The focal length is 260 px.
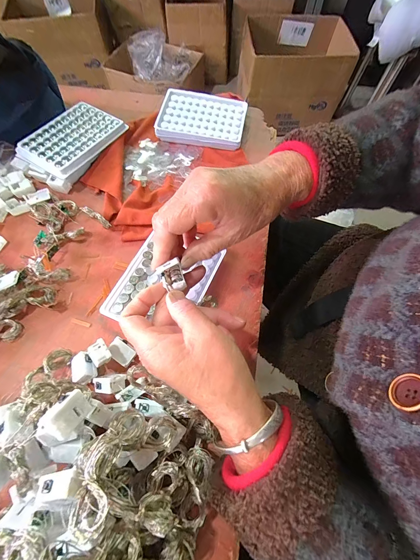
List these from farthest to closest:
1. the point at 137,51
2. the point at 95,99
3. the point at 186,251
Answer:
the point at 137,51 > the point at 95,99 > the point at 186,251

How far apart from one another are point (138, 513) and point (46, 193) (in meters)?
0.365

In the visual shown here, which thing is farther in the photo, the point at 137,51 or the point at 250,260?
the point at 137,51

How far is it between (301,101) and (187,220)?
3.756 ft

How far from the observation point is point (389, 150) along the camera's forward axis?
0.246 m

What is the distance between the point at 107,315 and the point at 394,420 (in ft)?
0.833

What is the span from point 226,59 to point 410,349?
1543 millimetres

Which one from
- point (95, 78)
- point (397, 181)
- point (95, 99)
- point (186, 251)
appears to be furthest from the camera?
point (95, 78)

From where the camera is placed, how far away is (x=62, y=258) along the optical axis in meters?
0.315

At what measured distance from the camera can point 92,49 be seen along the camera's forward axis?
1.231 m

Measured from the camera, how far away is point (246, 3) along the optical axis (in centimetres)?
113.2

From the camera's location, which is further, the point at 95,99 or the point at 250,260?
the point at 95,99

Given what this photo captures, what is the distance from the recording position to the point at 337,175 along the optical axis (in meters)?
0.228

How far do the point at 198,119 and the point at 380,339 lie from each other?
1.280 ft

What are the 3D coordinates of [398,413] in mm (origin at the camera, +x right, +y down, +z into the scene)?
(113, 80, 157)

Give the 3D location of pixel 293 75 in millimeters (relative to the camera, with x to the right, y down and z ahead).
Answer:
(309, -755, 963)

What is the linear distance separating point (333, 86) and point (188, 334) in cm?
123.6

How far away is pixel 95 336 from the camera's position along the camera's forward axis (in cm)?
27.2

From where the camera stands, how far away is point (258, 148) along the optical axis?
40.8cm

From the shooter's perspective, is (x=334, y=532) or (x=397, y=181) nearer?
(x=334, y=532)

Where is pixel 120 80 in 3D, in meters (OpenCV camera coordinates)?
(-0.403, -0.895, 1.172)

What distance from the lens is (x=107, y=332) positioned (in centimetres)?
27.2

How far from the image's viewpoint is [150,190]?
14.18 inches
